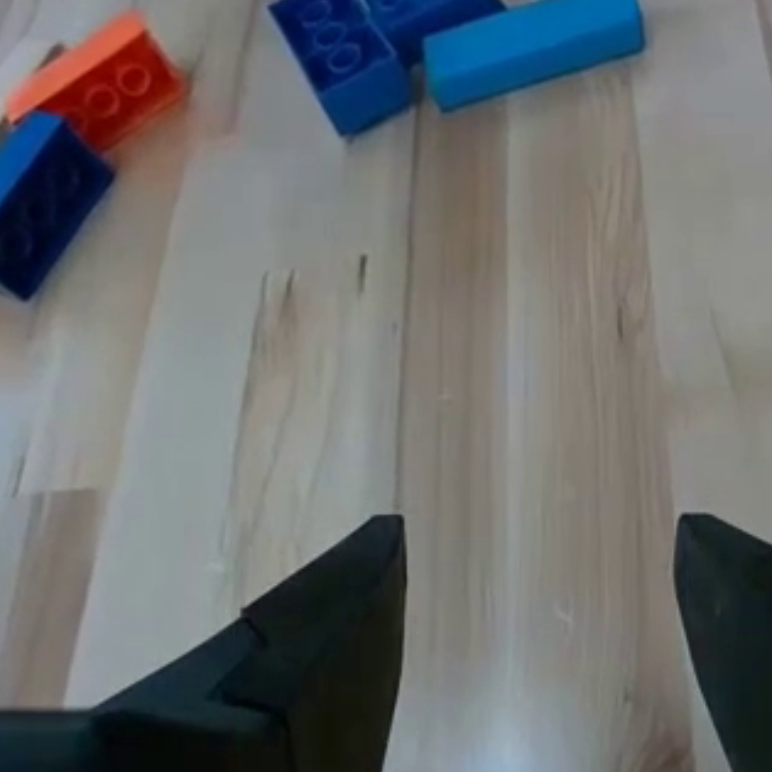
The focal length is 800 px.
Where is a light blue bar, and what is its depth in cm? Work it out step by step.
Position in the image: (552, 37)
Edge pixels: (427, 75), (638, 11)
Size in pixels = sqrt((638 - 427)^2 + (75 - 11)^2) = 220 px
Physical size: about 7.4 cm
Distance = focal length * physical size / size in pixels = 800 * 7.4 / 220 = 26.9 cm
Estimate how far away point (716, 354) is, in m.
0.220
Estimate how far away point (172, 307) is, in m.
0.283
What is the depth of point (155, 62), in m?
0.320
